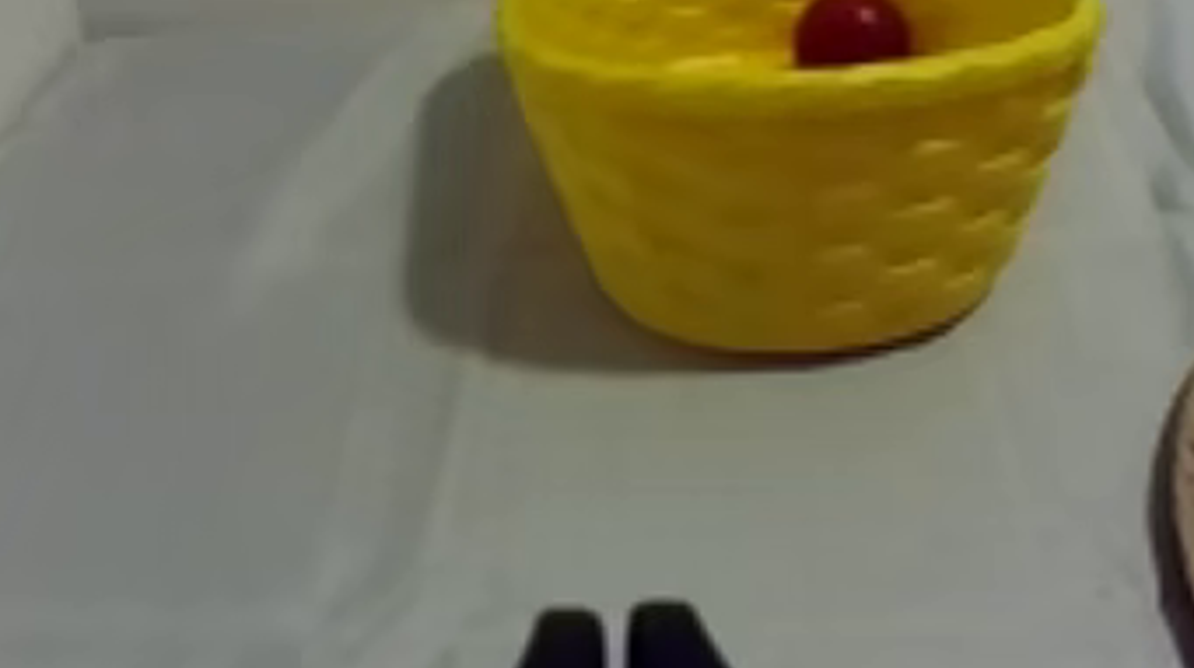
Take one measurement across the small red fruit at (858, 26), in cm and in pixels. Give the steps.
True span ≈ 4.7 cm
Edge pixels: (796, 26), (908, 26)
Span in pixels = 908 - 796 = 112 px
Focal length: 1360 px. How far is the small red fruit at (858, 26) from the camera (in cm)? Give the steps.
Depth = focal length × true span / span in pixels = 1360 × 4.7 / 112 = 57.1 cm
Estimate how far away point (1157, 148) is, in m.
0.520
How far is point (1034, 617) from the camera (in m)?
0.352
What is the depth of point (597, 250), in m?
0.436
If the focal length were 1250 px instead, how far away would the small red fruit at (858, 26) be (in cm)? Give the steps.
Depth = focal length × true span / span in pixels = 1250 × 4.7 / 112 = 52.5 cm
